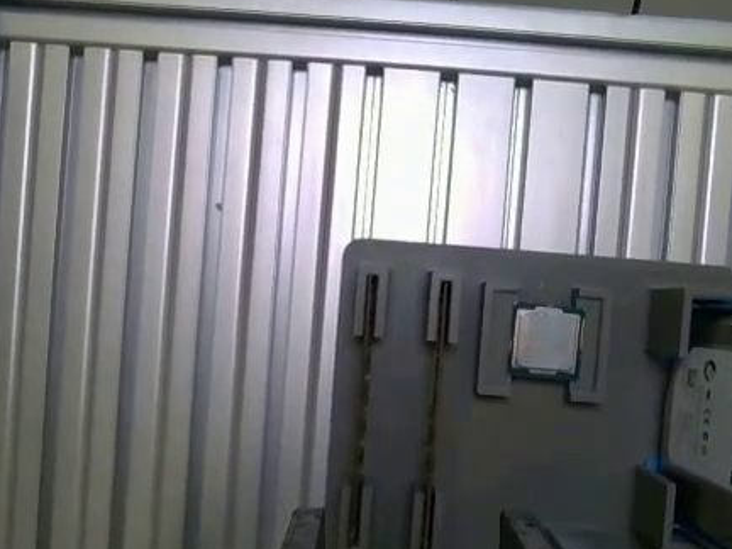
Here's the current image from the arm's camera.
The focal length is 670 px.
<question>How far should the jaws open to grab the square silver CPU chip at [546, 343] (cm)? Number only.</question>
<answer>3.3</answer>
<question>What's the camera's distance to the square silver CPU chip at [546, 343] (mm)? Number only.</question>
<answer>335</answer>
